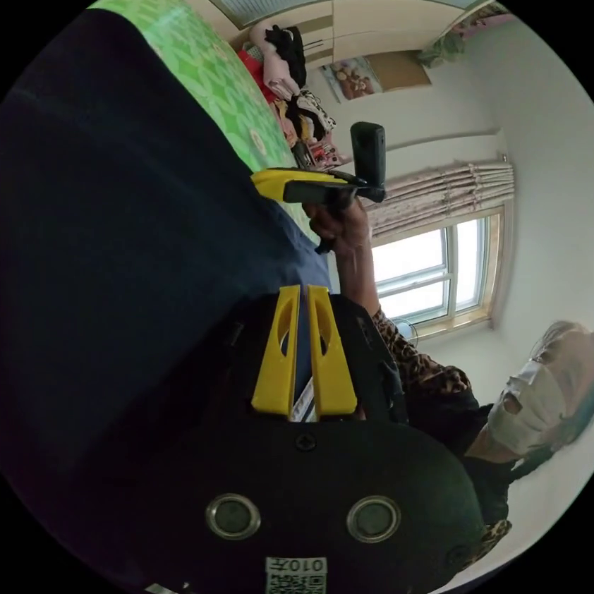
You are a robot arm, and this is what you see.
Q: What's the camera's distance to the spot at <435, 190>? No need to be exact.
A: 166 centimetres
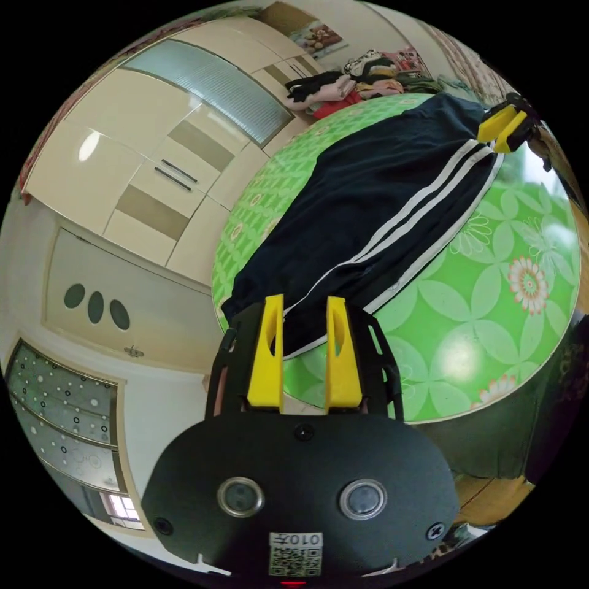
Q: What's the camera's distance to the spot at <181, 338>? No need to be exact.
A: 172 centimetres
